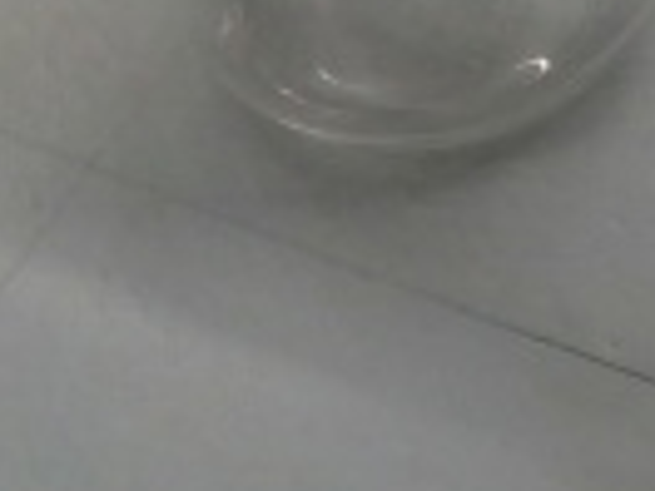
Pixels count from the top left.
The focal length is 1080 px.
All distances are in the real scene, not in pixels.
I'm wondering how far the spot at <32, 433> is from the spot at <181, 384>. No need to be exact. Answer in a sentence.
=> The vector from the spot at <181, 384> to the spot at <32, 433> has a length of 2 cm.
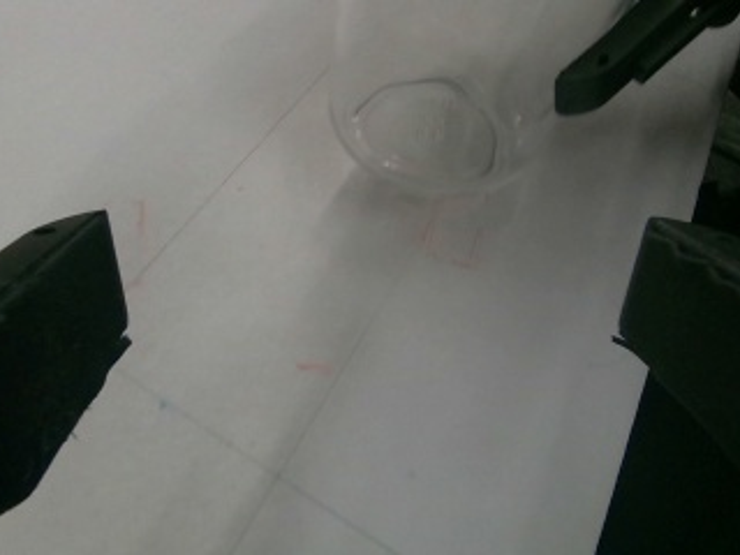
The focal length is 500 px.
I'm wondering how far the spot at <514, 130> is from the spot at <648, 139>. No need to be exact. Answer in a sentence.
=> The vector from the spot at <648, 139> to the spot at <514, 130> has a length of 8 cm.
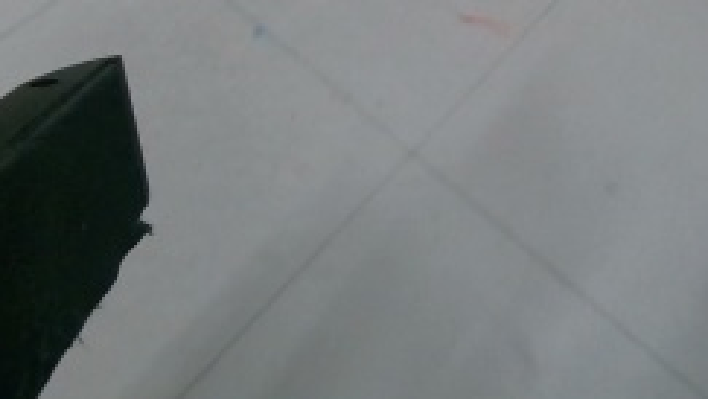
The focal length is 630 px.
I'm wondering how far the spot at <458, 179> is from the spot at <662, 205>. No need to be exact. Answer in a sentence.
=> The vector from the spot at <662, 205> to the spot at <458, 179> has a length of 5 cm.
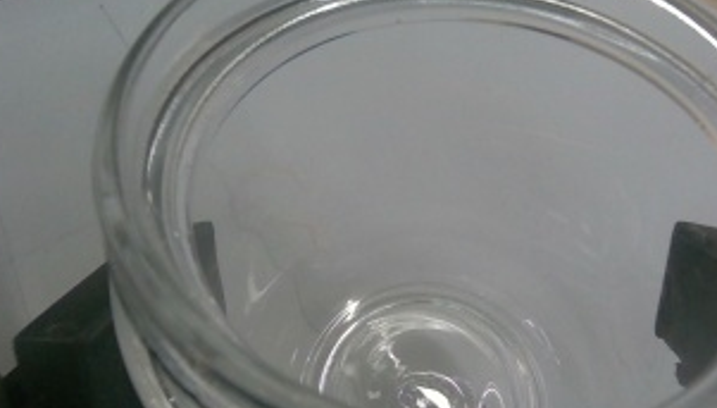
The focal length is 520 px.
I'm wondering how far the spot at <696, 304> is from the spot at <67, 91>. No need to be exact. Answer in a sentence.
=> The vector from the spot at <67, 91> to the spot at <696, 304> has a length of 34 cm.
